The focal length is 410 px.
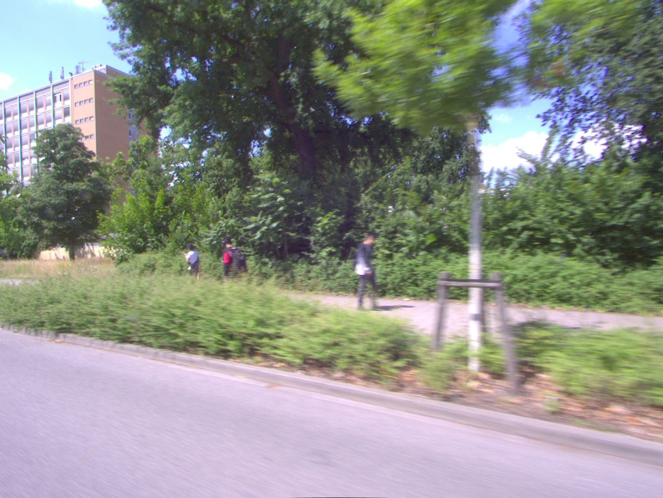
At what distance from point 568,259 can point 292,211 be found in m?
8.06

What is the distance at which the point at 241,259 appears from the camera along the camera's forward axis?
887cm

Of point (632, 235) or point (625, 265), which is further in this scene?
point (625, 265)

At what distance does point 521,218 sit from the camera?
10317 mm

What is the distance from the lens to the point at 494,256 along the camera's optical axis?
33.2 feet

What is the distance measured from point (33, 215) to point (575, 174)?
35.6m

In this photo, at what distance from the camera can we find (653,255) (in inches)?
361

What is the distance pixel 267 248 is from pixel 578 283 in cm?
954

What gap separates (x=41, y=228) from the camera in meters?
31.1

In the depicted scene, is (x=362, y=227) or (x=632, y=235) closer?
(x=632, y=235)

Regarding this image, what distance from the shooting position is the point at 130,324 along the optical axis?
6.67 m

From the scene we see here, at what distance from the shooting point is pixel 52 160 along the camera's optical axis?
32.2m

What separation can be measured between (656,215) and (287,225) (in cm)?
1005

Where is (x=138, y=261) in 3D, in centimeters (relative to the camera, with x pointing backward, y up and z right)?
(-1833, -55, -863)

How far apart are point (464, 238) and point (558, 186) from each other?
2610mm

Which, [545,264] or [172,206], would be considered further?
[172,206]

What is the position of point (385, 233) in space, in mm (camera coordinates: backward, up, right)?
(-12007, 426, 1598)

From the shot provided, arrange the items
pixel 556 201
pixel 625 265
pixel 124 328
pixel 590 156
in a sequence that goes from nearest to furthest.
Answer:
1. pixel 124 328
2. pixel 625 265
3. pixel 556 201
4. pixel 590 156

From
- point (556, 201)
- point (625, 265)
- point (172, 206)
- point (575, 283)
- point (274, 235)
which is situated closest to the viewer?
point (575, 283)

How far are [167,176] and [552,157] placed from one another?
25.3 metres

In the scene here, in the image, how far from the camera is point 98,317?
6953mm

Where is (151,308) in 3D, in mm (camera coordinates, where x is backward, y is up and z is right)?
(-6417, -891, -2824)

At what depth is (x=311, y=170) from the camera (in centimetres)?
1720
